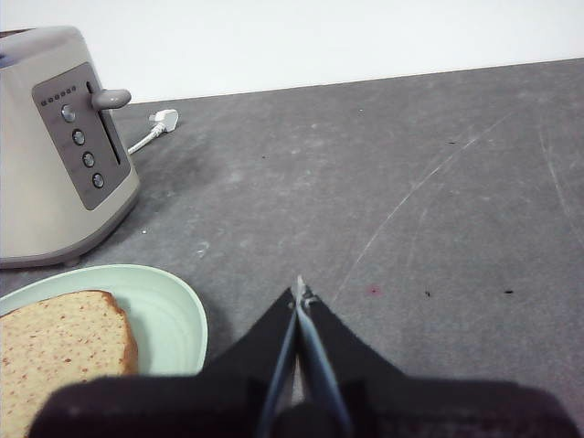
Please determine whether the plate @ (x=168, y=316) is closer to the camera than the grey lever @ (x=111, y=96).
yes
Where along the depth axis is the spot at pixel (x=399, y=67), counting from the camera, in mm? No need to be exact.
725
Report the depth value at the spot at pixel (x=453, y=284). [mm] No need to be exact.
292
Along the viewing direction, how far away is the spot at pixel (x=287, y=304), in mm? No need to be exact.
114
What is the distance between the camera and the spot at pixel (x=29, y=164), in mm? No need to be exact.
318
